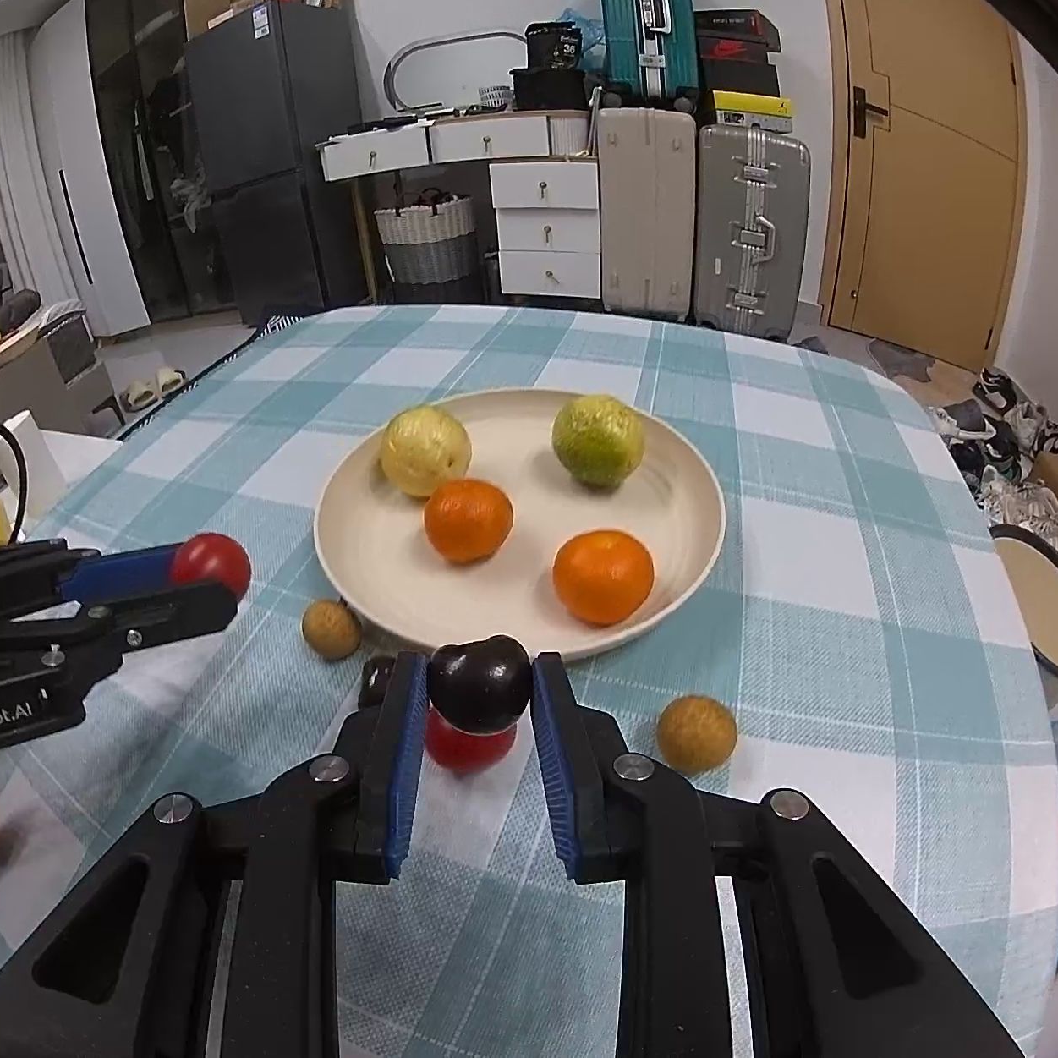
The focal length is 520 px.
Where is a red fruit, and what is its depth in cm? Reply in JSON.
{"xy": [210, 556], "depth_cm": 16.4}
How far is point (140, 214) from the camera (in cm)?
247.8
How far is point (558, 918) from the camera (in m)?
0.131
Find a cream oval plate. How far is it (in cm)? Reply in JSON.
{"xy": [375, 551], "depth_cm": 25.6}
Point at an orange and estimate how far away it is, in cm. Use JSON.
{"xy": [605, 571], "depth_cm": 19.6}
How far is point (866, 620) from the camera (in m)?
0.197
